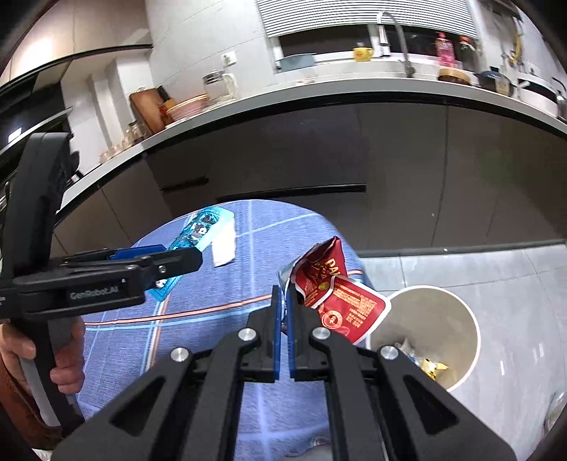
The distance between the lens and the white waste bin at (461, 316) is 25.9 centimeters.
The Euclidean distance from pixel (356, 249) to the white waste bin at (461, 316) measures 75.1 centimeters.
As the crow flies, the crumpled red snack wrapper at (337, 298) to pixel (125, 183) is 109.6 centimeters.
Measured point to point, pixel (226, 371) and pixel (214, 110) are 87.9 centimeters apart.
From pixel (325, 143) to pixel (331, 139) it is 2.9 centimeters.
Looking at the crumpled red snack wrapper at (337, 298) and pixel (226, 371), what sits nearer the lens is pixel (226, 371).
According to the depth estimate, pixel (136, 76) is 96.5 centimeters from the camera.
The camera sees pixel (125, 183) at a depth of 82.3 centimeters.
